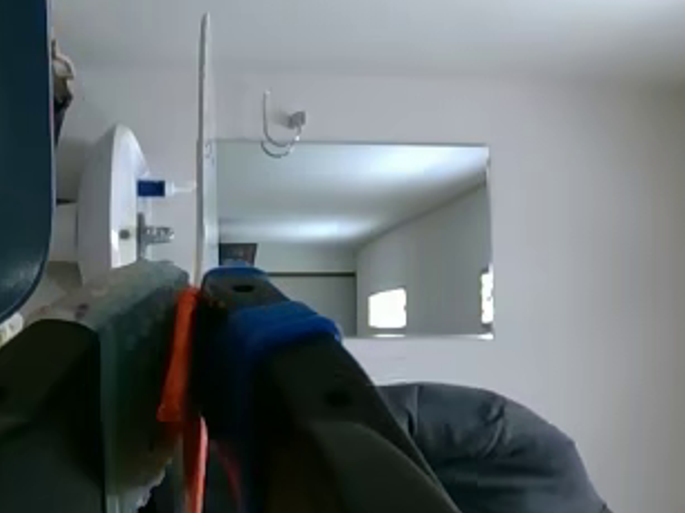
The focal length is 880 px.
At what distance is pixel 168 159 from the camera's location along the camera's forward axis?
2.774 m

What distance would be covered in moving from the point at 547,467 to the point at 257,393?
1.057m

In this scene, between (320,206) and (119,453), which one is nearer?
(119,453)

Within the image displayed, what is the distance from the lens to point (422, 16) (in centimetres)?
241.9

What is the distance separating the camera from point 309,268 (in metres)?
3.267

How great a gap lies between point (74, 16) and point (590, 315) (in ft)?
5.942

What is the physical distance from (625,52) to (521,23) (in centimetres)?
40.1

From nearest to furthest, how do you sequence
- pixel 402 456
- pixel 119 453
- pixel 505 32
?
pixel 402 456 → pixel 119 453 → pixel 505 32

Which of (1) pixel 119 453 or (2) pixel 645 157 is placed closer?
(1) pixel 119 453

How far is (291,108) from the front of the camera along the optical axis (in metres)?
2.810

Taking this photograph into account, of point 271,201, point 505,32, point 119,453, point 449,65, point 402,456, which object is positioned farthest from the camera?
point 271,201

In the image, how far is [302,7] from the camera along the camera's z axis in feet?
7.785

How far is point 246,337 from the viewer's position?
99mm

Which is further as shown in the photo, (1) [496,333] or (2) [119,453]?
(1) [496,333]

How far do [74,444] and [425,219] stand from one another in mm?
3168

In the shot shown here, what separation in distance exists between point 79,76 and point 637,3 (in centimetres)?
166.1

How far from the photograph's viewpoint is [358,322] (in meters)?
3.272

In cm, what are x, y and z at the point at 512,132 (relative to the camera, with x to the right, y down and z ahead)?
(54.0, -39.7, 286.3)

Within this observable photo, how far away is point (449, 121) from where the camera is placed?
2848mm

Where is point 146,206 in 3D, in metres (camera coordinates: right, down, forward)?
(-0.617, -0.157, 2.708)

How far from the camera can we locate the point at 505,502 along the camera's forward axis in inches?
41.73

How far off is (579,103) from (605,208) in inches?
13.79

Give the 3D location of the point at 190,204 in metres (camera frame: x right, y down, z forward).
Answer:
(-0.480, -0.165, 2.734)
